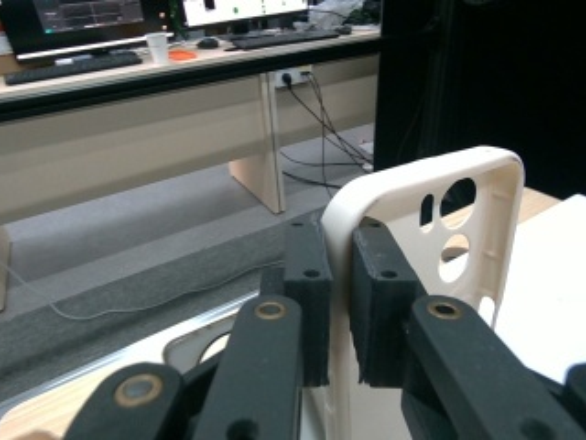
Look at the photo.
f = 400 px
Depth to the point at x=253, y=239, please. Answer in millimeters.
approx. 1788mm
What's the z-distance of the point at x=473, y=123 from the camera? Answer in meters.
approx. 1.381m
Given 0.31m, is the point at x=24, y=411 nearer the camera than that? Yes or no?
no
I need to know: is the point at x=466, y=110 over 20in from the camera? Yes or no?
yes
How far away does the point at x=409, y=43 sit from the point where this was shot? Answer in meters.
approx. 1.348m
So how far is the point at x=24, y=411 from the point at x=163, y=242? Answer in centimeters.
approx. 146.3cm
